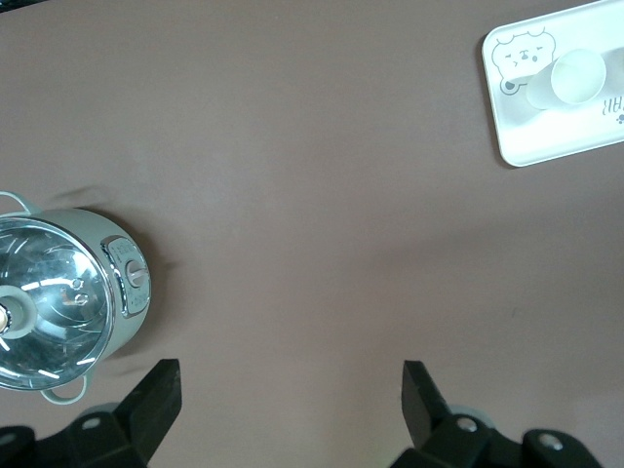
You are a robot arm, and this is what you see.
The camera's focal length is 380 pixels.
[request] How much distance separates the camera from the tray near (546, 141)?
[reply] Roughly 61.5 centimetres
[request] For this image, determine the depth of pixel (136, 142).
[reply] Roughly 61.2 centimetres
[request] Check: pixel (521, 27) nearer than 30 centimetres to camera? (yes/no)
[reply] No
